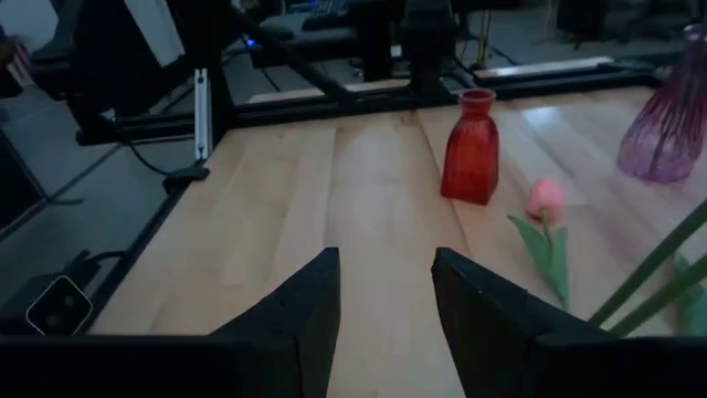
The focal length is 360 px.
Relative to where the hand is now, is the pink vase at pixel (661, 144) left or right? right
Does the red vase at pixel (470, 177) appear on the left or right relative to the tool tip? right
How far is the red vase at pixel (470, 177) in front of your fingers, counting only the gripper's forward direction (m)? ~0.261 meters
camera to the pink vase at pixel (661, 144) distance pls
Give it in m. ~0.370 meters
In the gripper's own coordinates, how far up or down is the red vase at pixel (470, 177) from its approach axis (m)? 0.052 meters down
